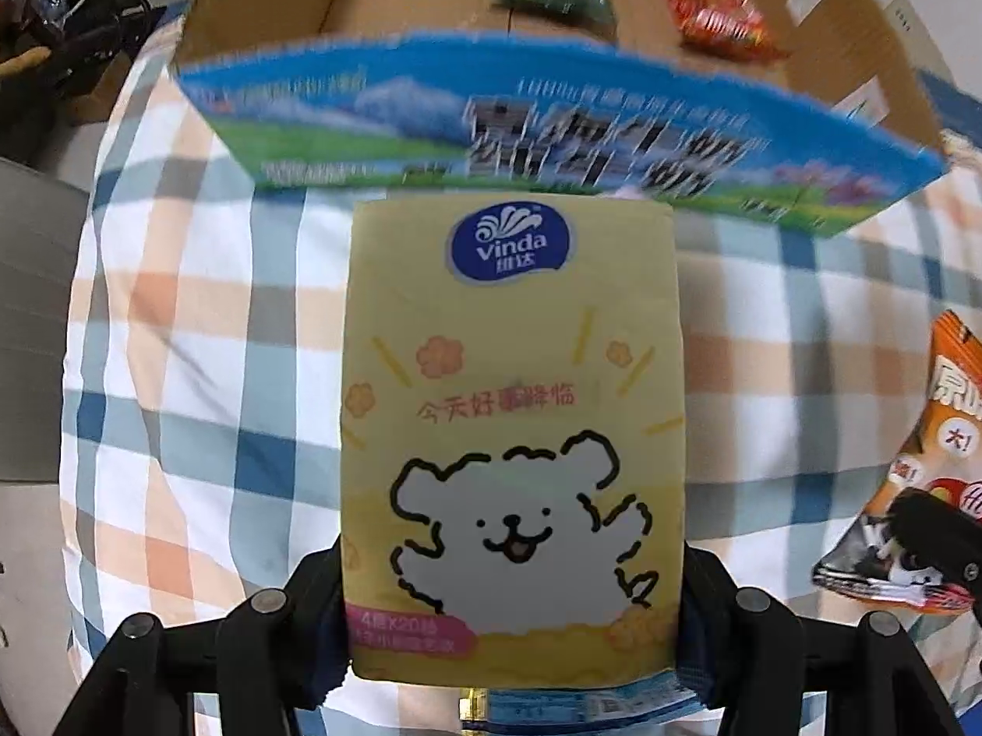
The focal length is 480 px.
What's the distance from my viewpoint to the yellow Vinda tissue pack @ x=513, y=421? Approx. 82 mm
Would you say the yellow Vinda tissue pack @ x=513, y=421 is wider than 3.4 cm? Yes
